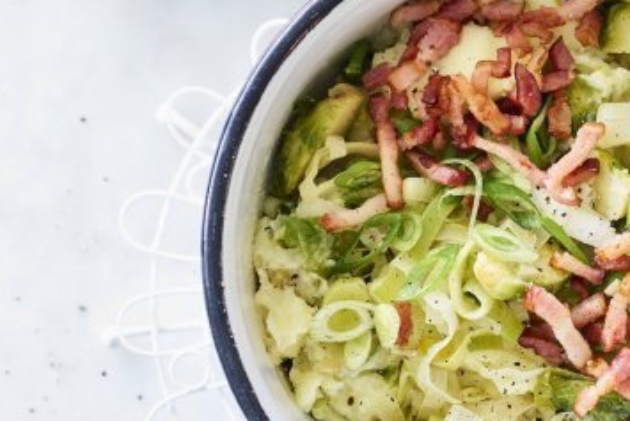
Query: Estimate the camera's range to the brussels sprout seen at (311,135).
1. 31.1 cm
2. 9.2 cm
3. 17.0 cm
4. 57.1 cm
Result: 4. 57.1 cm
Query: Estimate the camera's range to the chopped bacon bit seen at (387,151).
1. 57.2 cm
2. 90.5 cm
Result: 1. 57.2 cm
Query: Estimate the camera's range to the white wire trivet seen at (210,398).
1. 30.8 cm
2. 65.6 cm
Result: 2. 65.6 cm
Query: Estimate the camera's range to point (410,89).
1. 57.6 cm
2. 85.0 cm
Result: 1. 57.6 cm
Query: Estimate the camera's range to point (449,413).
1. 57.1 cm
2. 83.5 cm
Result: 1. 57.1 cm
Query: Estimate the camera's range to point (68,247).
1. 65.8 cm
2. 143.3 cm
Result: 1. 65.8 cm
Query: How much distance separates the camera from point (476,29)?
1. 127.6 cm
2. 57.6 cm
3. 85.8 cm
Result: 2. 57.6 cm
